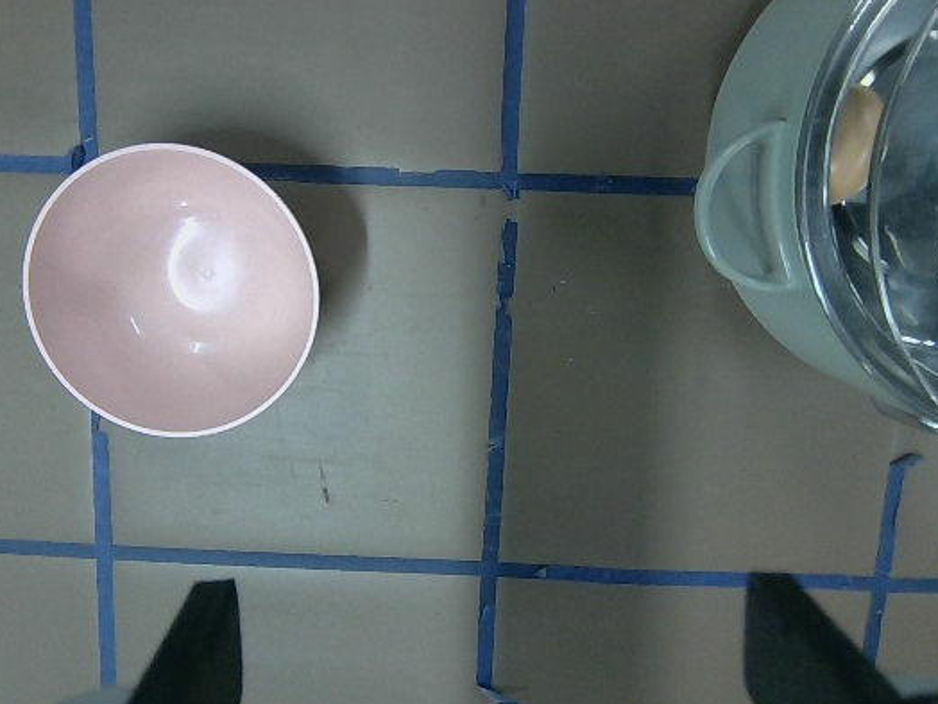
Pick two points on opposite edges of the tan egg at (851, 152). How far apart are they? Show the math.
Physical size ≈ 5.4 cm
Edges: (841, 201), (866, 85)
Size in the image = √((866 - 841)² + (201 - 85)²) = 119 px
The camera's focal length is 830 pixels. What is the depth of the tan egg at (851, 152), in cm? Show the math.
Depth = focal length × physical size / size in the image = 830 × 5.4 / 119 = 37.7 cm
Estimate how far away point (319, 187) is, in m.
0.471
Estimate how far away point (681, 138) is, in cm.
46.0
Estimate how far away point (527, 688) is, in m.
0.527
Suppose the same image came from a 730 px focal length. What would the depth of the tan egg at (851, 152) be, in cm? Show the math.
Depth = focal length × physical size / size in the image = 730 × 5.4 / 119 = 33.1 cm
